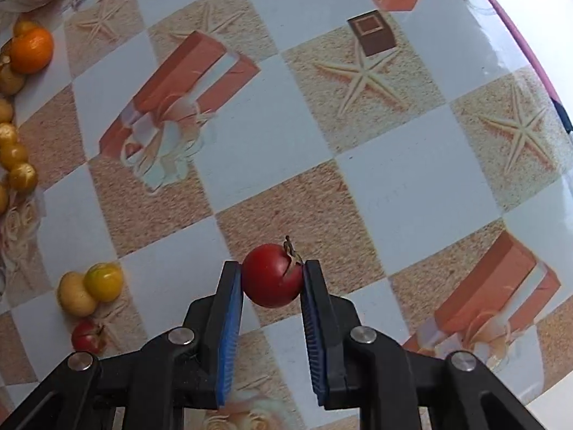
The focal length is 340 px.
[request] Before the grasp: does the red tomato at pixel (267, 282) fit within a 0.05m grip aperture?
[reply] yep
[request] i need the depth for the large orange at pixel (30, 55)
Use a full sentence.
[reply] The large orange at pixel (30, 55) sits 0.183m from the camera.
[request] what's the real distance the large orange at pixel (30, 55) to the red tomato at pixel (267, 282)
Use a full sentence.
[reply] The real-world distance between the large orange at pixel (30, 55) and the red tomato at pixel (267, 282) is approximately 0.226m.
